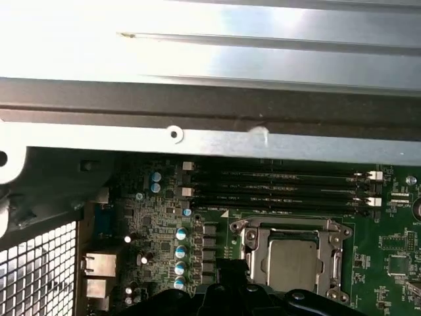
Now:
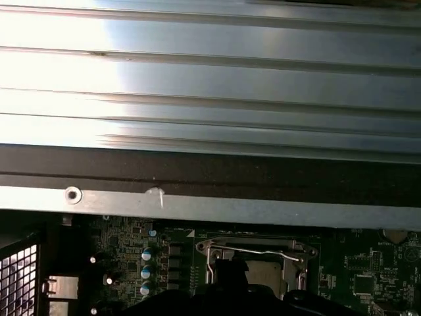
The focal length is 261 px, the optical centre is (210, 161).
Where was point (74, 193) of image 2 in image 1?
[176, 133]
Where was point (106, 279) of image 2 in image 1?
[140, 259]
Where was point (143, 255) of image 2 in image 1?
[178, 234]
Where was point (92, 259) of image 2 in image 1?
[127, 238]
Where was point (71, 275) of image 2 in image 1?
[108, 253]
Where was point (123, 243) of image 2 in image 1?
[157, 223]
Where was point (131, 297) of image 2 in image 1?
[164, 277]
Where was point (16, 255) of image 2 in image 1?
[60, 229]
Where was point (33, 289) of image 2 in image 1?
[72, 266]
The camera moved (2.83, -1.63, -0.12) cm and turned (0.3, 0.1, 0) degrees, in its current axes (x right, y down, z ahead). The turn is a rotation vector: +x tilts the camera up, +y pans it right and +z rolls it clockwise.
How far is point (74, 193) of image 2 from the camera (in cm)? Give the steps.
Match in image 1: (176, 133)
Lens distortion: small
Without the rotation = (176, 133) rotated by (-0.3, -0.1, 0) degrees = (176, 134)
Disparity in x = 176 - 74 = 102 px
Pixels from centre = 176 - 210 = -34 px
Depth = (focal length * move right - pixels from centre * move ahead) / disparity = (261 * 2.83 - (-34) * (-0.12)) / 102 = (738.63 - 4.08) / 102 = 734.55 / 102 = 7.2 cm
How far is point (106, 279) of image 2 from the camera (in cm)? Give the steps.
Match in image 1: (140, 259)
Lens distortion: small
Without the rotation = (140, 259) rotated by (-0.3, -0.1, 0) degrees = (139, 261)
Disparity in x = 139 - 106 = 33 px
Pixels from centre = 139 - 210 = -71 px
Depth = (focal length * move right - pixels from centre * move ahead) / disparity = (261 * 2.83 - (-71) * (-0.12)) / 33 = (738.63 - 8.52) / 33 = 730.11 / 33 = 22.1 cm
